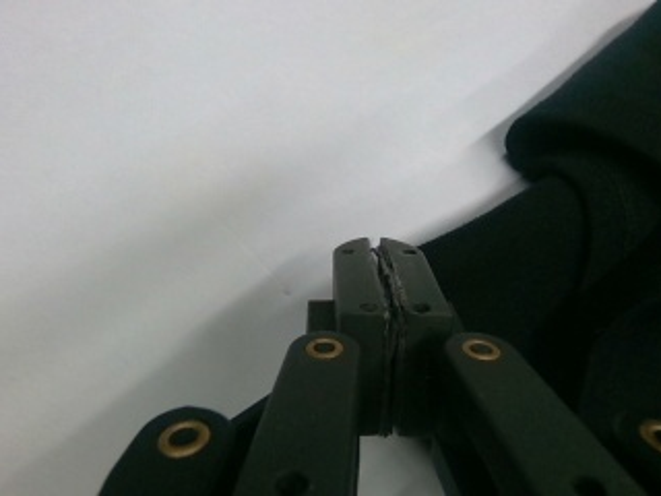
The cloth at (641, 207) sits 15 centimeters from the camera.
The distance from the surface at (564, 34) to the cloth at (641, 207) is 10 centimeters.
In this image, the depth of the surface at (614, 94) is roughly 18 centimeters.
